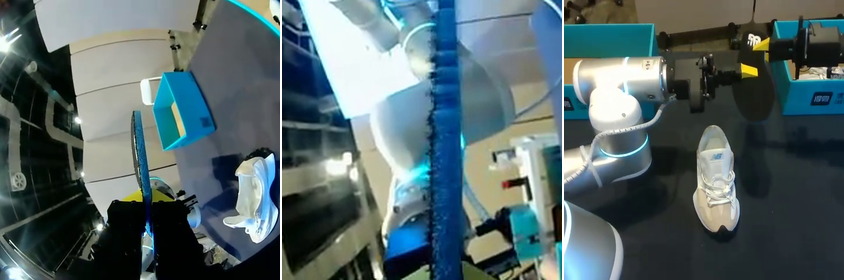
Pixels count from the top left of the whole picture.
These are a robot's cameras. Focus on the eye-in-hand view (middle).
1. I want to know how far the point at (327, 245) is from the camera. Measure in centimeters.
535.4 cm.
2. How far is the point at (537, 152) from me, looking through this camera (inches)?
I'd estimate 63.9 in.
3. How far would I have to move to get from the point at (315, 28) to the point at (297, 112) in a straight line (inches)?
That's roughly 162.1 in.
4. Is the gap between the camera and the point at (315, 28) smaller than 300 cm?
Yes.
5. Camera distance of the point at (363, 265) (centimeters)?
Depth: 632.4 cm.
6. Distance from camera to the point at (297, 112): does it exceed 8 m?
No.
